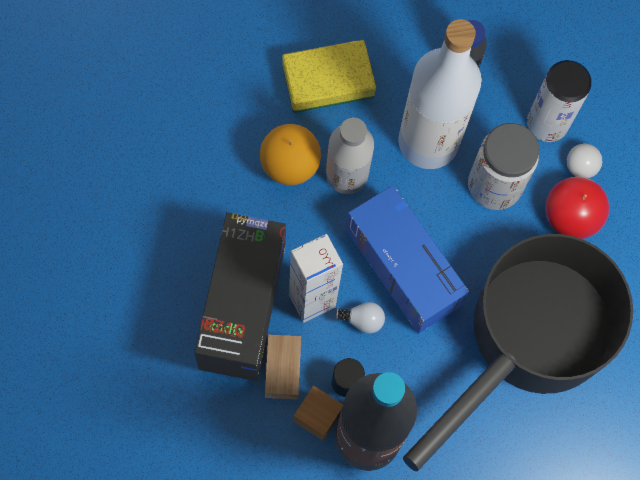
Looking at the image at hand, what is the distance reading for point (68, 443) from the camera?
154.3 centimetres

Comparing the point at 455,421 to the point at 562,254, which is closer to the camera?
the point at 455,421

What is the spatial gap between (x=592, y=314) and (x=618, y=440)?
152mm

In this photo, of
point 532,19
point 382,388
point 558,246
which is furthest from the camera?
point 532,19

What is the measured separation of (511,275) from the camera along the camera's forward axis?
5.300 ft

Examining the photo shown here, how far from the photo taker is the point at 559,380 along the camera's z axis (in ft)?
4.888

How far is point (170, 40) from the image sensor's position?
169.8cm

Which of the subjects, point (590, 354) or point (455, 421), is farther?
point (590, 354)

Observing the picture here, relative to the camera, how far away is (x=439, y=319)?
5.227 ft

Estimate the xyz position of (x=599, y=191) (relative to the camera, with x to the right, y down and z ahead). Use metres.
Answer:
(0.331, -0.057, 1.588)

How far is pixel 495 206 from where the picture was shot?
5.335ft

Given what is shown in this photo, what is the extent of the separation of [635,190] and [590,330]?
19.1 cm

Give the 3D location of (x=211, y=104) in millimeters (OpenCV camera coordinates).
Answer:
(-135, -169, 1673)

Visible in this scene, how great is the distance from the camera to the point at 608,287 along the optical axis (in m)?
1.575

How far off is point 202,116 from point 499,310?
1.432ft

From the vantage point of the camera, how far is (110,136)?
1.656 metres

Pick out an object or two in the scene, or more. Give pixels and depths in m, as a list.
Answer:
- ball (584, 160): 1.623 m
- bottle (441, 100): 1.470 m

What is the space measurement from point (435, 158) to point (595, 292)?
0.822ft
